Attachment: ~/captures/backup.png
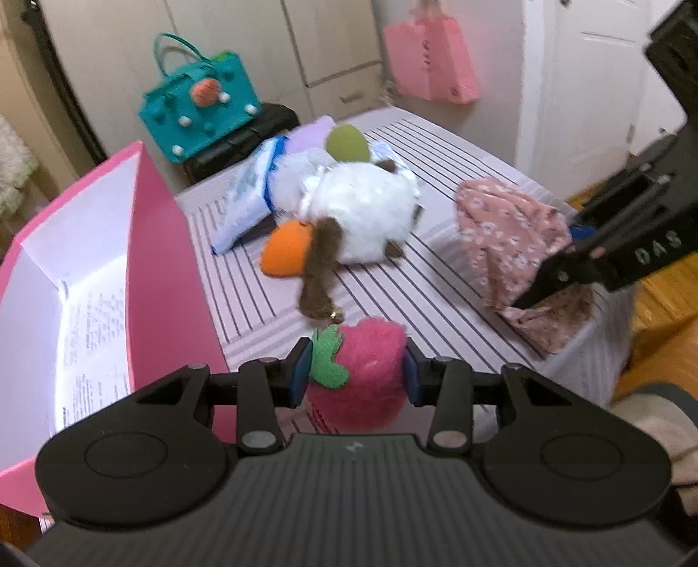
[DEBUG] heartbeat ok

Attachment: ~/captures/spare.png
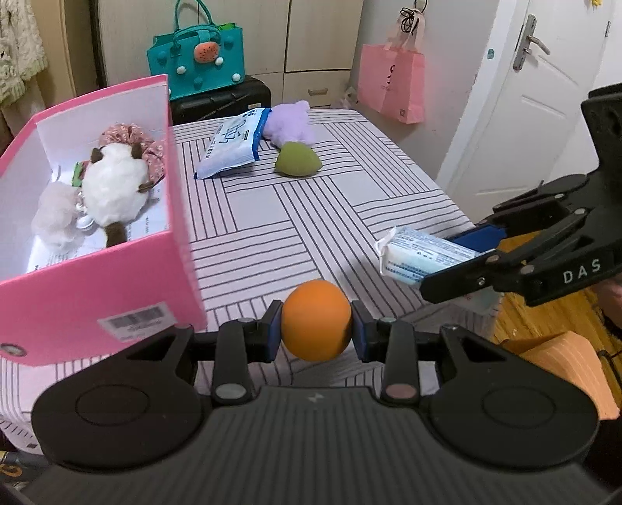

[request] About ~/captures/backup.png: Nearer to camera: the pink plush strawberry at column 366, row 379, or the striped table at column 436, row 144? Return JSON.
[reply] {"value": "pink plush strawberry"}
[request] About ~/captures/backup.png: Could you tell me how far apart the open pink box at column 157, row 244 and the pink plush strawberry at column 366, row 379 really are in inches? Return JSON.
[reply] {"value_in": 6.0}
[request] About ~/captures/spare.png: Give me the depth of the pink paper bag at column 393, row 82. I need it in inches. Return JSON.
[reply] {"value_in": 34.8}
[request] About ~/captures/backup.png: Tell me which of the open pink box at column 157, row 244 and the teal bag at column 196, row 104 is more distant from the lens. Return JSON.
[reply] {"value": "teal bag"}
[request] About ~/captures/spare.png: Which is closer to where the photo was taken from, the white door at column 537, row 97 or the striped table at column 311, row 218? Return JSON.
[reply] {"value": "striped table"}
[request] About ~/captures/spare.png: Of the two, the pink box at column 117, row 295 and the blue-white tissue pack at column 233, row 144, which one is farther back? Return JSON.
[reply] {"value": "blue-white tissue pack"}
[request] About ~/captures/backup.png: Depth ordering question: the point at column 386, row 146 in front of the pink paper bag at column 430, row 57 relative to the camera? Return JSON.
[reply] {"value": true}
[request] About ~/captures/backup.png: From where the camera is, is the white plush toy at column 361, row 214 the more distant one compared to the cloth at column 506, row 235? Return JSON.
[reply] {"value": true}
